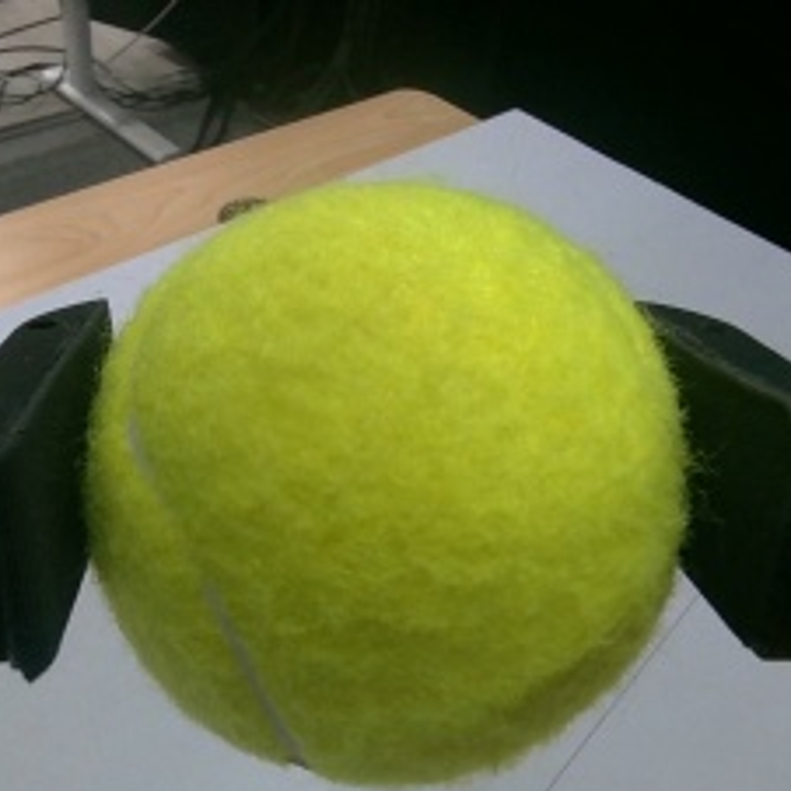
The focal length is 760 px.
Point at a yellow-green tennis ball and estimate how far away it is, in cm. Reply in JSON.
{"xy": [386, 463], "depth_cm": 7.2}
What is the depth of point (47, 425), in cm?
8.5
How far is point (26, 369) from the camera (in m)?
0.090
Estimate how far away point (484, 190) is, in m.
0.496
